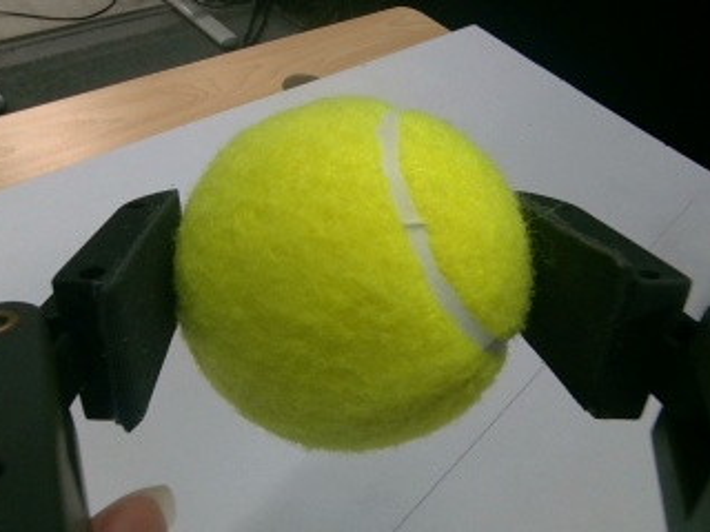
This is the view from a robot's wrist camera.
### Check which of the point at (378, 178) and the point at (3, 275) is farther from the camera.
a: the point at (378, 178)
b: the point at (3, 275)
b

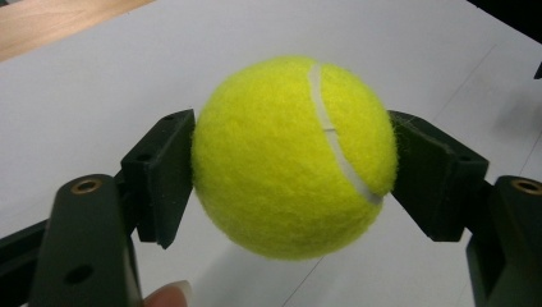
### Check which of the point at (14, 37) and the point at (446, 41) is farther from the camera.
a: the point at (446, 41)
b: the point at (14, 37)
a

